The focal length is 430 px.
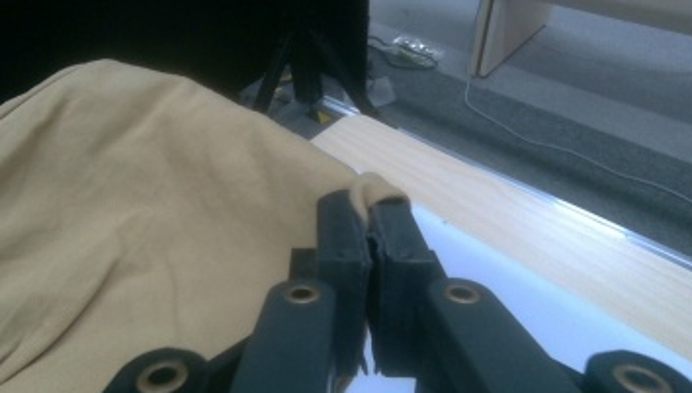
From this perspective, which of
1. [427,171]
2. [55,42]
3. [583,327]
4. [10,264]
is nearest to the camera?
[10,264]

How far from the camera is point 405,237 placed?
86mm

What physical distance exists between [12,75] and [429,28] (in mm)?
1685

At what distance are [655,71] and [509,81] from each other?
0.57 meters

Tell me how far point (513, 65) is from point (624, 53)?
468 millimetres

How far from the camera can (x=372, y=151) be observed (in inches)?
19.41

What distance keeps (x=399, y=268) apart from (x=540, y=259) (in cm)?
35.2

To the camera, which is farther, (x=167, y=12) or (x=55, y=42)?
(x=167, y=12)

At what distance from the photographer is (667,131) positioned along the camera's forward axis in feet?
4.88

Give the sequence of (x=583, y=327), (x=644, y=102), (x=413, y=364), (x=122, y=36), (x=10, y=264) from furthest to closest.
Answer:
1. (x=644, y=102)
2. (x=122, y=36)
3. (x=583, y=327)
4. (x=10, y=264)
5. (x=413, y=364)

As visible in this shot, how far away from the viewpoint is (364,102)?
1.50m

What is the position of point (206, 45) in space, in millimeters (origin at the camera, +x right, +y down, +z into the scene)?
(-429, -462, 1276)

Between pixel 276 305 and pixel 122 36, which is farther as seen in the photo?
pixel 122 36

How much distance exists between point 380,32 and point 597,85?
94.3 cm

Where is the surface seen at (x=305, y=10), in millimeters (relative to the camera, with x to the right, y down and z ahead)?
(-130, -598, 1358)

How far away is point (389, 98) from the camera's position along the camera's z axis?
162.0 cm

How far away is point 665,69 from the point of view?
68.05 inches

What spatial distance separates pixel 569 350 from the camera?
31.1 cm

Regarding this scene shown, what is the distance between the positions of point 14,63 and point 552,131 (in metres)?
1.57

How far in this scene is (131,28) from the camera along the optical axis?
106.0 centimetres

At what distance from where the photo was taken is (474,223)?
41.6cm

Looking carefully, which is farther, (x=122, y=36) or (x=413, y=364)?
(x=122, y=36)

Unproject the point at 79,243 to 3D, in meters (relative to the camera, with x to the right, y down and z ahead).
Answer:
(-0.114, 0.020, 0.174)
